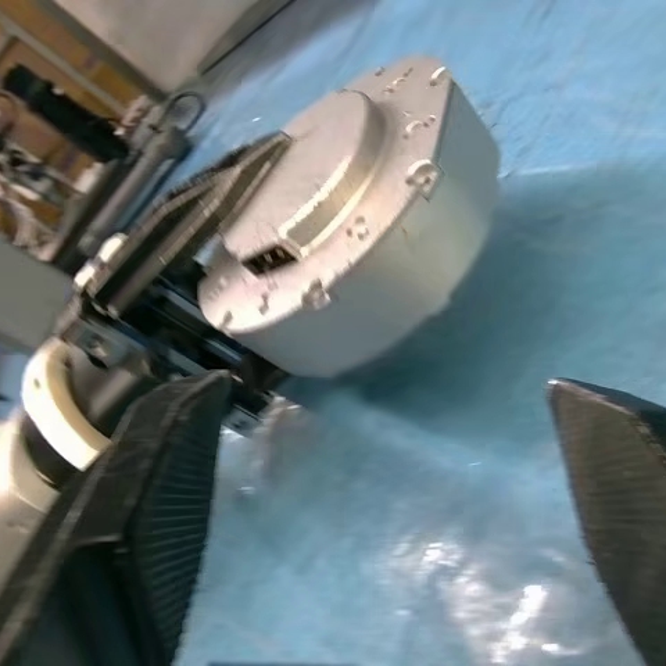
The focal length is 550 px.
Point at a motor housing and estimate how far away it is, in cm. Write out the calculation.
Location: (353, 221)
Opposite edges: (272, 363), (452, 79)
Size in the image = sqrt((452 - 272)^2 + (363 - 79)^2) = 336 px
Actual size: about 7.9 cm
Distance = focal length * actual size / size in the image = 550 * 7.9 / 336 = 12.9 cm
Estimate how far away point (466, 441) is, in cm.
15.4
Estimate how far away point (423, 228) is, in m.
0.113
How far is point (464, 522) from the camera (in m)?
0.143
